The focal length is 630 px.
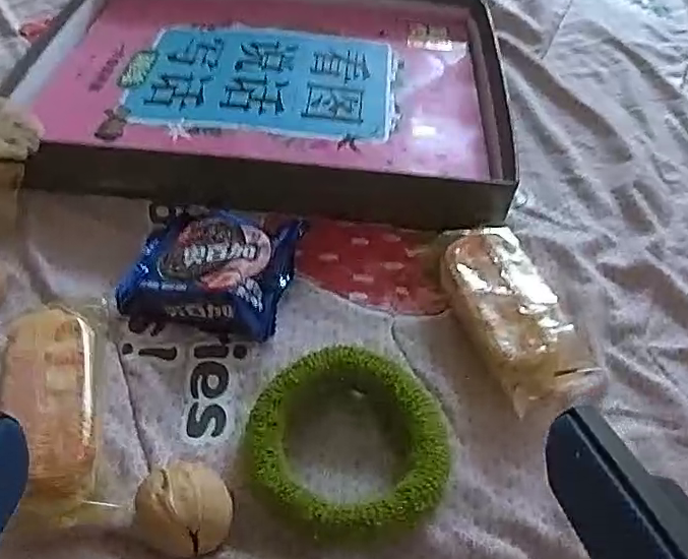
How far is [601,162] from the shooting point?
1.192 feet

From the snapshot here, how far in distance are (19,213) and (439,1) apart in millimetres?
344

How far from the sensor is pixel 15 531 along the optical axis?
19.3 cm

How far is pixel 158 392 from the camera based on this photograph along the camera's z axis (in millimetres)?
246

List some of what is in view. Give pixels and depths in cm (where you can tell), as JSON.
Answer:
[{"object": "blue cookie pack", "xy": [211, 275], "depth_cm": 26.4}, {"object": "dark tray", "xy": [266, 190], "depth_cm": 31.3}, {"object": "green ring", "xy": [349, 457]}]

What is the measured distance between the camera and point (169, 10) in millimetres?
443

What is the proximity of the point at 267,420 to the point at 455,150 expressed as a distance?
208mm

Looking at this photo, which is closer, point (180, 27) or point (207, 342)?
point (207, 342)

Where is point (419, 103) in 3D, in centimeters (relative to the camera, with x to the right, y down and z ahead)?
(4.9, -11.1, 38.5)

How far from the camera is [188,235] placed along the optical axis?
0.933 feet

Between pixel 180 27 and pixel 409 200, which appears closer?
pixel 409 200

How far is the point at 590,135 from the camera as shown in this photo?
1.246ft

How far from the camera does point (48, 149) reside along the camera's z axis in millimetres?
300

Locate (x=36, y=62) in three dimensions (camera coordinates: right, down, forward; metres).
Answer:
(-0.204, -0.143, 0.361)

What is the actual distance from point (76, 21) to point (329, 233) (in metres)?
0.27

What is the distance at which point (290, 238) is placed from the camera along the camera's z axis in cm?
28.6

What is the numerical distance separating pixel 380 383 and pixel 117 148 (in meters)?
0.18

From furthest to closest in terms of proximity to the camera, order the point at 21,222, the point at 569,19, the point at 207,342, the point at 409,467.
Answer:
the point at 569,19 → the point at 21,222 → the point at 207,342 → the point at 409,467
